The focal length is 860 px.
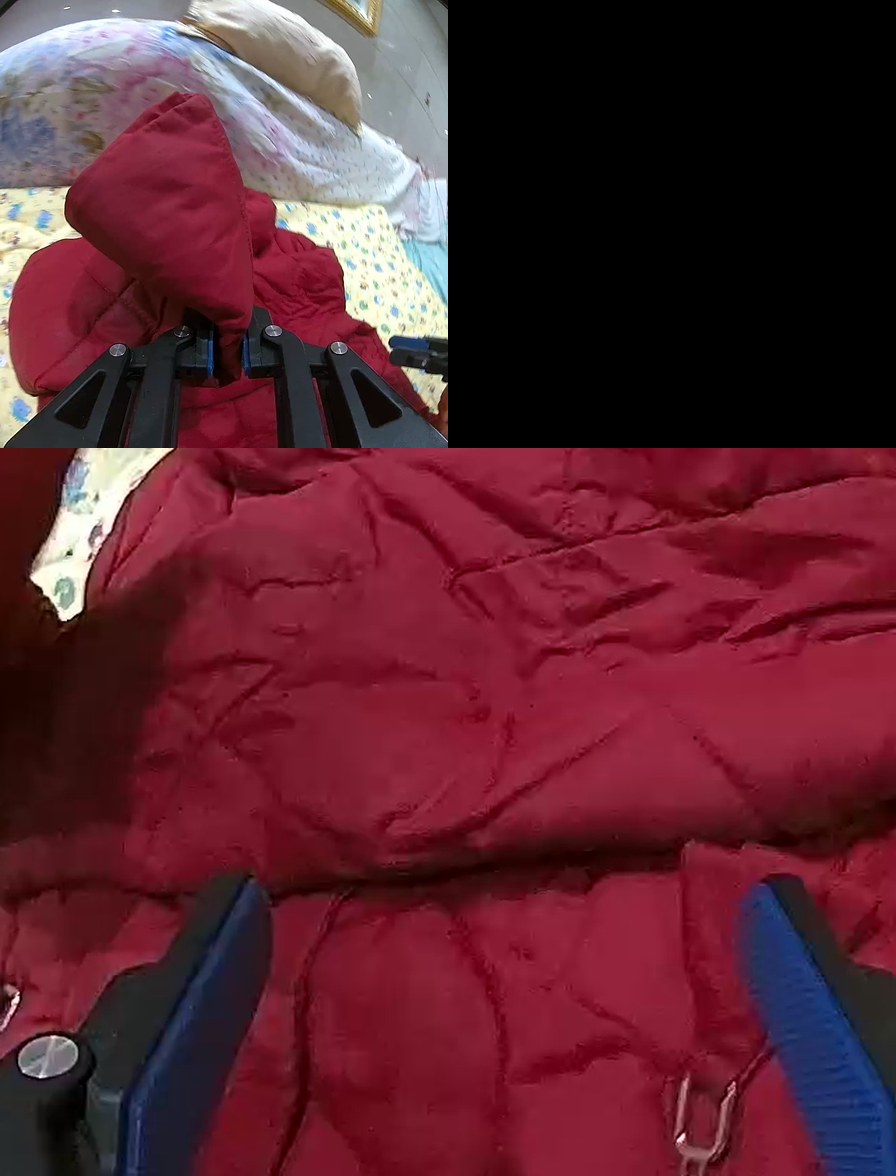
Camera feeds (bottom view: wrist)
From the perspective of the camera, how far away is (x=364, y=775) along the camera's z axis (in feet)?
0.815

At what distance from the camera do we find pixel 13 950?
0.349 meters

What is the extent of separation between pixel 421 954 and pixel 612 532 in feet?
0.440

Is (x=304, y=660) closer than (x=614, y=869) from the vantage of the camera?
No

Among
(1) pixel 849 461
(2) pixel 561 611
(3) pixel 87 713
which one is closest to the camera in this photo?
(1) pixel 849 461

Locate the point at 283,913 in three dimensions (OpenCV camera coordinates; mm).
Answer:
(-52, 33, 274)

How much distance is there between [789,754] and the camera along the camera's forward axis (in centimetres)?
18.7

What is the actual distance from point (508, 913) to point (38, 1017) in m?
0.208

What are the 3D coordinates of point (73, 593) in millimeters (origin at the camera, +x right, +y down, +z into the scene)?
(-238, -129, 495)

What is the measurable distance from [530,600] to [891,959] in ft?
0.491

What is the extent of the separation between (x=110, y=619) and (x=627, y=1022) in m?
0.251

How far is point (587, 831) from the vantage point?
0.213m

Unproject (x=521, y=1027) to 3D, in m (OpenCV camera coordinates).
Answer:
(0.019, 0.057, 0.221)

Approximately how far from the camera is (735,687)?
0.204 m

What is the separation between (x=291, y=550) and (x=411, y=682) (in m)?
0.074

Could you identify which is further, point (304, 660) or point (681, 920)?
point (304, 660)

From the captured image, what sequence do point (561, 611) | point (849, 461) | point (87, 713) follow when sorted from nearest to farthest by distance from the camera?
point (849, 461) → point (561, 611) → point (87, 713)

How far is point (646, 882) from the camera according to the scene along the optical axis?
21.3 centimetres

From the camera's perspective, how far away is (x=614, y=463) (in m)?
0.234

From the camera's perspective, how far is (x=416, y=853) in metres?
0.237

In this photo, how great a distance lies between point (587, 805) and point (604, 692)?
35 millimetres

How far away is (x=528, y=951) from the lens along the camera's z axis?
0.752ft
